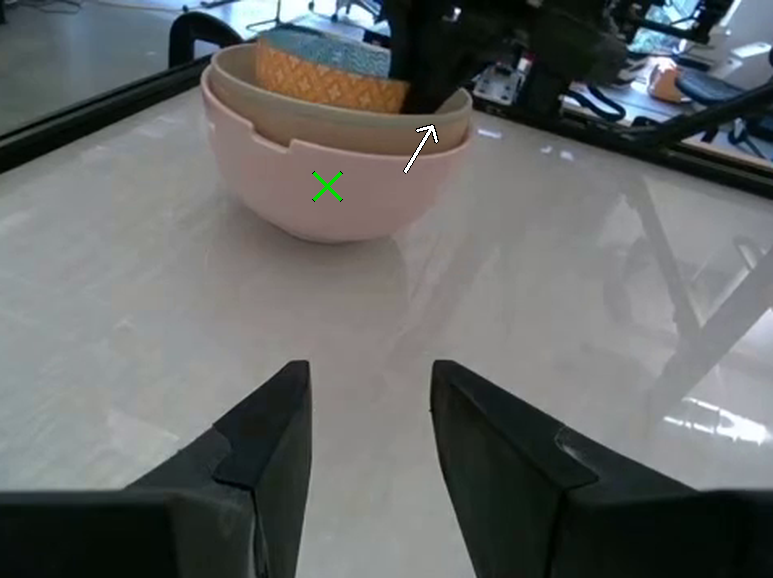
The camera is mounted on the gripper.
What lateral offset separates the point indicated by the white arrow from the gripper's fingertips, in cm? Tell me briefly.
I'd say 5.0 cm to the right.
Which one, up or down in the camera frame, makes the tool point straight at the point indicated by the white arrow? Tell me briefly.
Needs to go up.
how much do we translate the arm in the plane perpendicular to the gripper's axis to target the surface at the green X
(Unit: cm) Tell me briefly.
Shift it 0.8 cm to the left and 1.3 cm up.
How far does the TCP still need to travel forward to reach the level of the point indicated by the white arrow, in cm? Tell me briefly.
About 20.9 cm along the axis.
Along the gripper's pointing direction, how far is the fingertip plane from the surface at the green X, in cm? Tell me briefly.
About 20.0 cm.
